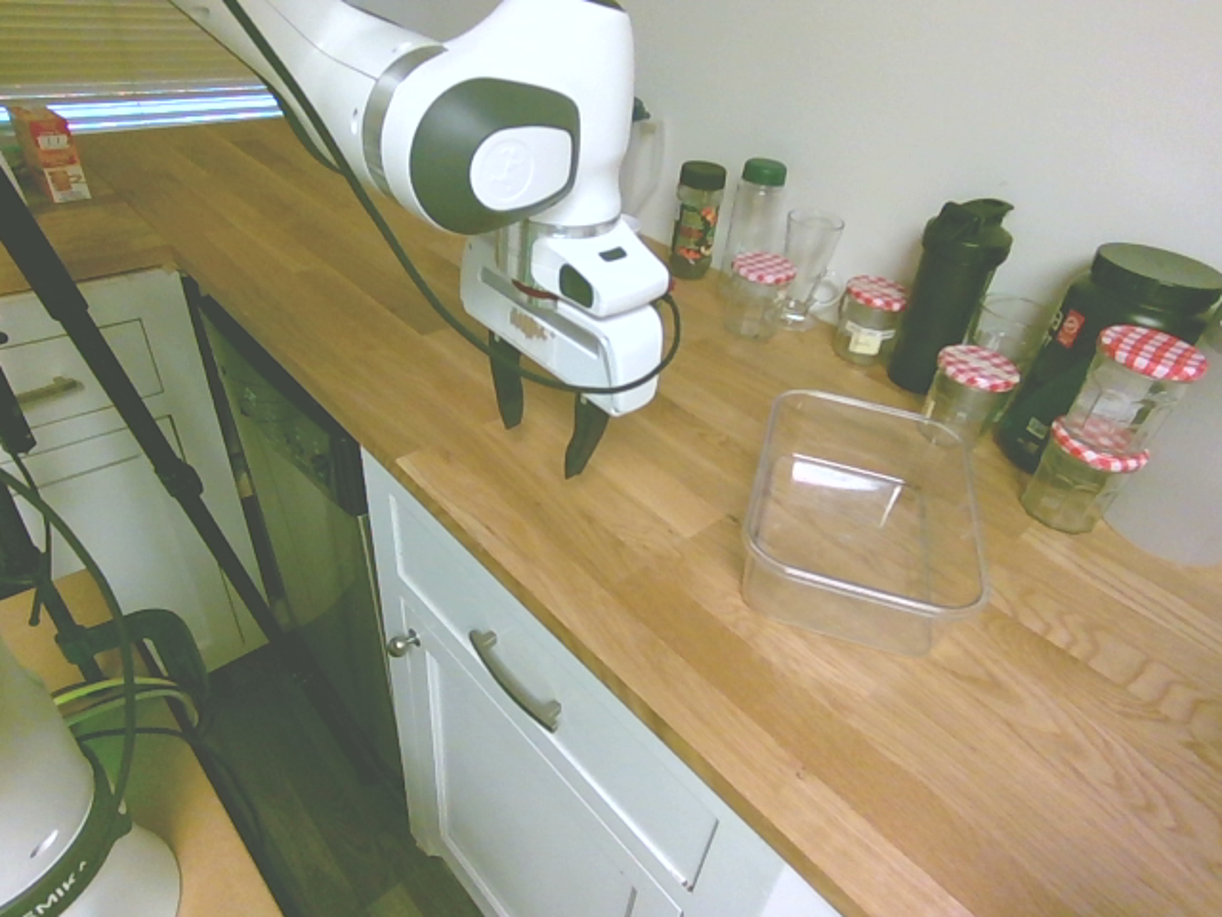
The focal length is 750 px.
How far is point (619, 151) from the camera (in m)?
0.484
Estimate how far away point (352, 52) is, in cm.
43.1
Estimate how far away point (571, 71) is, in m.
0.431
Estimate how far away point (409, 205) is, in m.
0.434
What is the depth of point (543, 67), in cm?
41.9
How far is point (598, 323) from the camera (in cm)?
50.7
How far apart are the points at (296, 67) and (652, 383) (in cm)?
29.2
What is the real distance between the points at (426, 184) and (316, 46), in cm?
11.6
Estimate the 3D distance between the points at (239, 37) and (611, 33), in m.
0.203
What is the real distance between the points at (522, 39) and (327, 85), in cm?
11.8
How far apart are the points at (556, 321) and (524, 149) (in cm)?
16.1
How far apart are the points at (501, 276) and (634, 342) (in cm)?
14.1
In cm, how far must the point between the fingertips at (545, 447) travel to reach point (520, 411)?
4.3
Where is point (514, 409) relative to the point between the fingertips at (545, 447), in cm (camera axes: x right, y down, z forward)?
-2.8, -3.4, 0.7
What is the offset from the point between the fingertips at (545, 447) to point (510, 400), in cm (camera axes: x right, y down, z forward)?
-3.0, -4.2, -0.3
